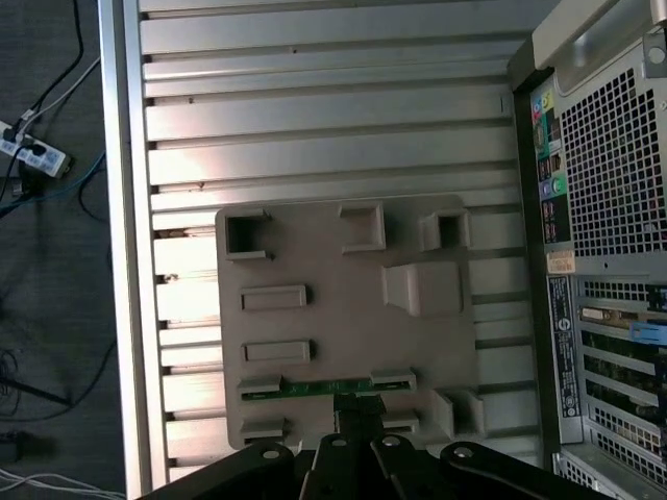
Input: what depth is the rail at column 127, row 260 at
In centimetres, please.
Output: 35.9 centimetres
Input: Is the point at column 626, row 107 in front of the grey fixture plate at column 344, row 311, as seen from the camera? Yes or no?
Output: Yes
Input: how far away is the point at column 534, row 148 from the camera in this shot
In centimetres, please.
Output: 35.2 centimetres
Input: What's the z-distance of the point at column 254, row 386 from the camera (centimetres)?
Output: 32.9 centimetres
